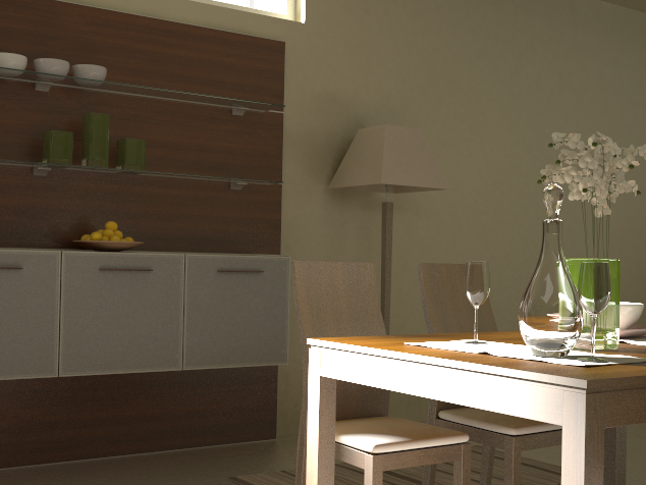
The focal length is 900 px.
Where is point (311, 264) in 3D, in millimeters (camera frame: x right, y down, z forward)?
(-41, 77, 3151)

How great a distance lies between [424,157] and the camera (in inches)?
202

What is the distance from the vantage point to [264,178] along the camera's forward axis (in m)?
5.05

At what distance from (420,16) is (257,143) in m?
1.51

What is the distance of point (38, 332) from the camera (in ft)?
13.0

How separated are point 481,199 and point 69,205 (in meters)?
2.85

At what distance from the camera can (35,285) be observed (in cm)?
396

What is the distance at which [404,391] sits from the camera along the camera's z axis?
2282 mm

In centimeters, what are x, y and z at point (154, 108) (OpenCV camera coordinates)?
(-87, -69, 467)

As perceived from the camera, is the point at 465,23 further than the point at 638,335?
Yes

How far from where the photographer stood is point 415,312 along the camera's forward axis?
574 cm

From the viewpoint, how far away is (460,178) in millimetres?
5965

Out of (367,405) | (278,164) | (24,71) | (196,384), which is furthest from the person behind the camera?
(278,164)

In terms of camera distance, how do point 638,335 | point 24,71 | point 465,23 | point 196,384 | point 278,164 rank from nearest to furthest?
point 638,335
point 24,71
point 196,384
point 278,164
point 465,23

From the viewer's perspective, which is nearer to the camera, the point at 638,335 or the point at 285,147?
the point at 638,335

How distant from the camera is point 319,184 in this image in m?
5.32

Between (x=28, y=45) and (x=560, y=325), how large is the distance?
10.2 feet

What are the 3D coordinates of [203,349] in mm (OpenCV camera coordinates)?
(-591, 531, 4441)

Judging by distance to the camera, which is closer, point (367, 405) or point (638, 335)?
point (638, 335)

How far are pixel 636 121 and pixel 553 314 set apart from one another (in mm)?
5319

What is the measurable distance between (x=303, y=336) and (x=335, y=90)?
8.66 feet

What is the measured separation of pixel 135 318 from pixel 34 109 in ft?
3.66

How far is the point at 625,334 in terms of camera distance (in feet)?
9.16
